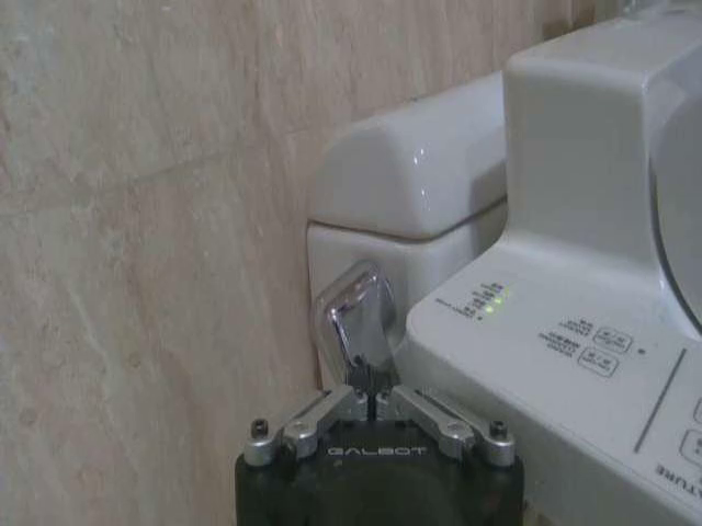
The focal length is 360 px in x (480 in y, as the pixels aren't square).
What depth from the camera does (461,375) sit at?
7.01 inches

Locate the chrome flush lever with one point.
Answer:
[353, 322]

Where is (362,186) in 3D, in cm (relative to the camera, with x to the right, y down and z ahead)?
(0.6, -5.5, 31.6)

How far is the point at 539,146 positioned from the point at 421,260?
0.334ft

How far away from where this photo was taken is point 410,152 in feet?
0.920

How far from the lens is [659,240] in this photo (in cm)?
19.4

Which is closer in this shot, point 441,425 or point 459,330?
point 441,425

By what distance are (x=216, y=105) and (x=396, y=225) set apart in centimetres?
18.5

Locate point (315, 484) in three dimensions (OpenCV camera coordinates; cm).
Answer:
(-1.2, 5.0, 11.1)

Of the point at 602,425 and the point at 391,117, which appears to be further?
the point at 391,117

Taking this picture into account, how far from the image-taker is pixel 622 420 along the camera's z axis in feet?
0.470

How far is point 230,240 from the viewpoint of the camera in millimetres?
343

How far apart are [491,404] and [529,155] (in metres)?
0.134

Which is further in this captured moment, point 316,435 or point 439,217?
point 439,217

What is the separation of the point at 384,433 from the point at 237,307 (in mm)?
252

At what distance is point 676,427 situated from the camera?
138 millimetres

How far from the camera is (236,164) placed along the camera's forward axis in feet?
1.112

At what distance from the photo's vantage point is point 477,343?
0.614 ft
